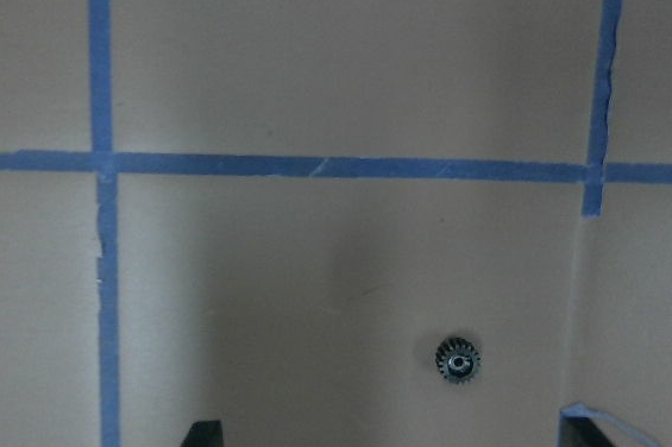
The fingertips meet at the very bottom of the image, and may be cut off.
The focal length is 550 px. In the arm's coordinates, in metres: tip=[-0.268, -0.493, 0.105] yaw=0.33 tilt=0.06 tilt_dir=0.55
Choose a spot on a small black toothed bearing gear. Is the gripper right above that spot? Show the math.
Small black toothed bearing gear: at (458, 360)
Spot straight below the gripper: (356, 320)
Error right in the picture ≈ 0.052 m
Error up in the picture ≈ -0.023 m
Picture right, in the arm's axes = (cos(yaw), sin(yaw)) = (cos(0.33), sin(0.33)) = (0.946, 0.324)
Picture up, in the arm's axes = (-sin(yaw), cos(yaw)) = (-0.324, 0.946)
Move = error right × picture right + error up × picture up = 0.052 × (0.946, 0.324) + (-0.023) × (-0.324, 0.946) = (0.057, -0.005) m
Target = tip + move = (-0.268, -0.493) + (0.057, -0.005) = (-0.211, -0.498) m
Length of the move = √(0.057² + (-0.005)²) = 0.057 m
Lined up (within 0.02 m)? 0.057 ≥ 0.02, so no
